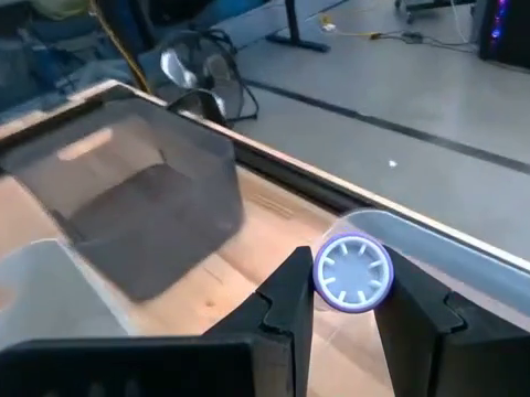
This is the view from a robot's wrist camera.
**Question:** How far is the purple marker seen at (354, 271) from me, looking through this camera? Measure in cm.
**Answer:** 8.5 cm

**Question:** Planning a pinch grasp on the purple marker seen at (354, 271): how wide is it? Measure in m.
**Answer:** 0.019 m

